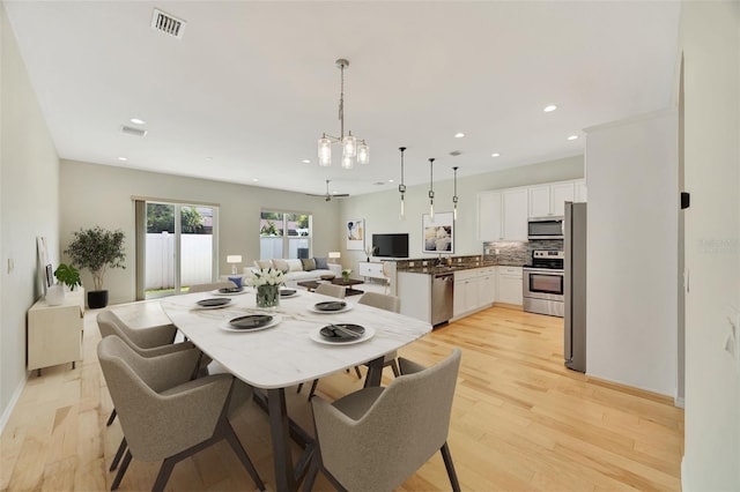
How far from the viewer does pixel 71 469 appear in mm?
1645

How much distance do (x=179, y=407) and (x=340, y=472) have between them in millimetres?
753

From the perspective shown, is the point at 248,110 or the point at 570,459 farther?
the point at 248,110

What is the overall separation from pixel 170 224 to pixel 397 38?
687cm

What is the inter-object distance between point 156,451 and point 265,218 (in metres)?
7.66

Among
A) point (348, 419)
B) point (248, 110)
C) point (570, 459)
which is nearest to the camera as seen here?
point (348, 419)

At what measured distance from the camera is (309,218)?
9469 mm

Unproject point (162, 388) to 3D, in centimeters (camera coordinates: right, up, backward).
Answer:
(-121, -83, -167)

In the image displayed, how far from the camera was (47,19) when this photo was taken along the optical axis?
6.57ft

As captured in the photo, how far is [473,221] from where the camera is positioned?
6.61 metres

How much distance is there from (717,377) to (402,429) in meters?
0.98

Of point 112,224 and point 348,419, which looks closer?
point 348,419

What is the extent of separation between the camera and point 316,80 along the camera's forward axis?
2688 millimetres

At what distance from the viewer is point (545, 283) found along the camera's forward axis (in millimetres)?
5098

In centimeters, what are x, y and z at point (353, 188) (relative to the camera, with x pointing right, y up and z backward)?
(-49, 168, -844)

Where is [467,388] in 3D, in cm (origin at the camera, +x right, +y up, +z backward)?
(87, -127, -256)

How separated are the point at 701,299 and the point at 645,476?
1238 millimetres

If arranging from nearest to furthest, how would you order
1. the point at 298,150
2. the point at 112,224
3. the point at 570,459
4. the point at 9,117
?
the point at 570,459
the point at 9,117
the point at 298,150
the point at 112,224

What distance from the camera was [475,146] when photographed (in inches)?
181

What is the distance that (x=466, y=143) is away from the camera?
14.7 ft

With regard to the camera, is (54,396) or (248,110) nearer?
(54,396)

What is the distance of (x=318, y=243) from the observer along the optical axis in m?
9.66

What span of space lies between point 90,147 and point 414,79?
17.9 ft
